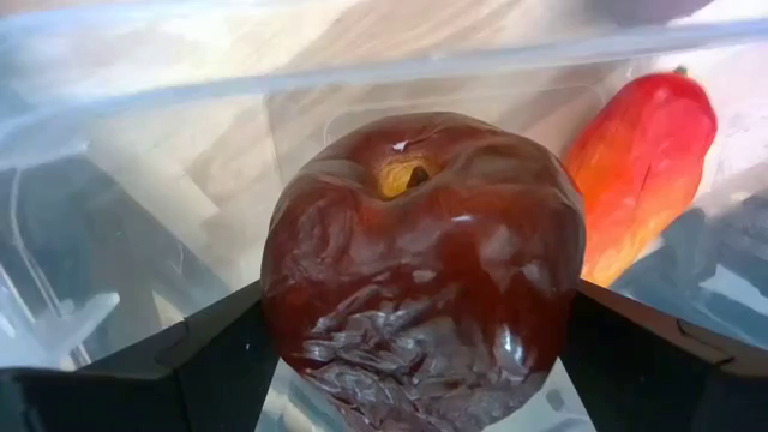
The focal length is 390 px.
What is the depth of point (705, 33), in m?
0.200
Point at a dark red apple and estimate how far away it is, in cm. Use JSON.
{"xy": [423, 264], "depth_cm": 7.1}
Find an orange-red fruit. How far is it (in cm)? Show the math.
Position in the image: (642, 169)
Edges: (584, 129), (678, 214)
Span in pixels = √((678 - 584)² + (214 - 129)²) = 127 px
True span ≈ 6.2 cm
Distance = focal length × true span / span in pixels = 390 × 6.2 / 127 = 19.0 cm
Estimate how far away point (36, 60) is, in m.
0.172
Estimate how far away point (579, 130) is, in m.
0.216
